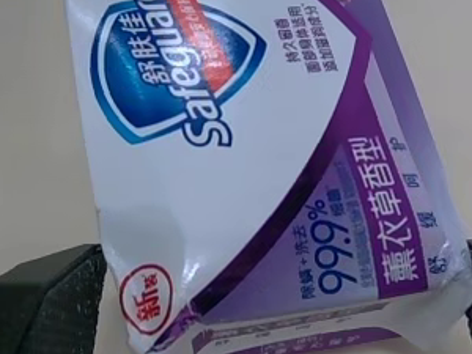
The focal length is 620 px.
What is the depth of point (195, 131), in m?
0.10
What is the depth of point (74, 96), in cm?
13.4
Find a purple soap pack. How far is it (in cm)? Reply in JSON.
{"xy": [252, 109], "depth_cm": 10.1}
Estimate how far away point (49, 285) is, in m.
0.08
